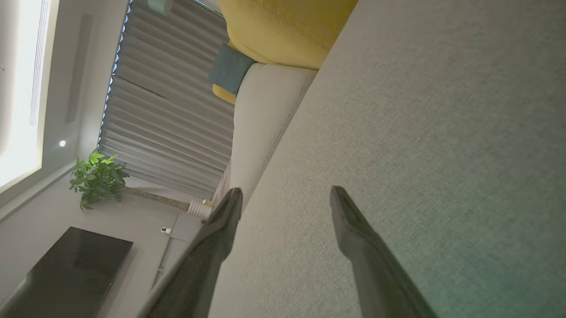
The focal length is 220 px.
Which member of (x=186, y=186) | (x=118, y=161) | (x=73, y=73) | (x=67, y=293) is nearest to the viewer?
(x=67, y=293)

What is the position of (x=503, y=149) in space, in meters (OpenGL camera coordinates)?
(0.109, 0.013, -0.104)

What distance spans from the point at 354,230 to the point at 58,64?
12.407ft

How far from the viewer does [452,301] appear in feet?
0.342

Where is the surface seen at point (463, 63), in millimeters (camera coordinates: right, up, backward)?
(115, 73, -134)

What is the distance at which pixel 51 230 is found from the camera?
2.373m

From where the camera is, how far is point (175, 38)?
3041 millimetres

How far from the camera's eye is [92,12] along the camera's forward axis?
258.6cm

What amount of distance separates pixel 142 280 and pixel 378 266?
3116 millimetres

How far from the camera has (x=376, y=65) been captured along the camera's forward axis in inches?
8.35

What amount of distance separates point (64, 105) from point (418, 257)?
4147mm

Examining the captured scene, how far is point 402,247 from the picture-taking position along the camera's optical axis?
0.133 m

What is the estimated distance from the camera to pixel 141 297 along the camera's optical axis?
2.287 meters

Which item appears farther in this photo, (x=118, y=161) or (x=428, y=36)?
(x=118, y=161)

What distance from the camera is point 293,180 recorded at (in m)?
0.283

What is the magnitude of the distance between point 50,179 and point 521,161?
14.239ft

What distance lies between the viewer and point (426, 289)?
0.380 feet

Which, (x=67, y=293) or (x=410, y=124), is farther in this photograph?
(x=67, y=293)

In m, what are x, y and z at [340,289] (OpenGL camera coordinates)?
(0.043, -0.085, -0.162)

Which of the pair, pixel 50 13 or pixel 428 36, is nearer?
pixel 428 36

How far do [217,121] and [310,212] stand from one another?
12.214ft

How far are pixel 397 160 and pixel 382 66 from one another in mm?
106

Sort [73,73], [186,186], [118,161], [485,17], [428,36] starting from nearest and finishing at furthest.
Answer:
[485,17] < [428,36] < [73,73] < [118,161] < [186,186]
